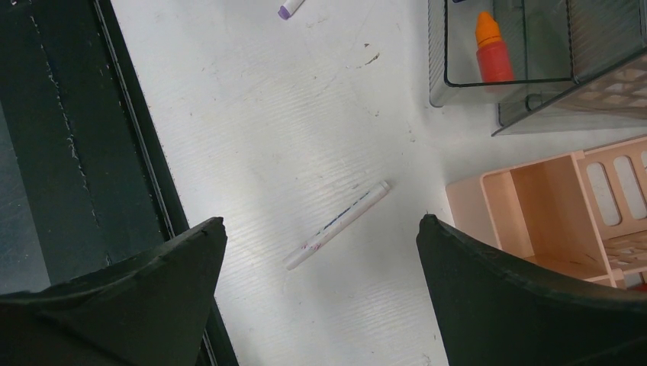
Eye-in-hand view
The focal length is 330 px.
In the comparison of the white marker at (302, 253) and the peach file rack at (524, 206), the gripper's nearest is the white marker.
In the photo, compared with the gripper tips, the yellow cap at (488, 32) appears higher.
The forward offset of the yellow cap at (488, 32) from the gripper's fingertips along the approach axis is 16.2 centimetres.
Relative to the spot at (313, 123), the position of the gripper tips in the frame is lower.
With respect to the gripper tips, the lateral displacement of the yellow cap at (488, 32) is 12.4 centimetres to the right.
